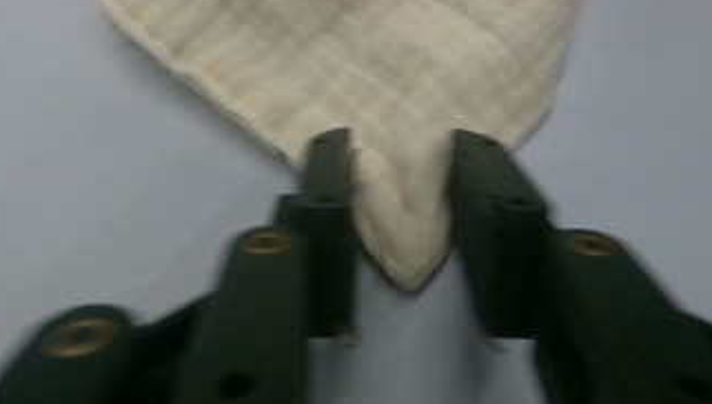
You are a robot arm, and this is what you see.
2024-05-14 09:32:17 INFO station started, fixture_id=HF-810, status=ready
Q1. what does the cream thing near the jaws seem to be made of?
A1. woven cotton-like fabric

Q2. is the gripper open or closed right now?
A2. partly open

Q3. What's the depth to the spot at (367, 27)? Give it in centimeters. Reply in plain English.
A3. The camera depth at the spot at (367, 27) is 11.9 cm.

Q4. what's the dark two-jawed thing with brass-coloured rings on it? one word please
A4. gripper

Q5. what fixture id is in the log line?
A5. HF-810

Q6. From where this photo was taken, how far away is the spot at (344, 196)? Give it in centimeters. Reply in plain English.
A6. The z-distance from the camera to the spot at (344, 196) is 8.0 cm.

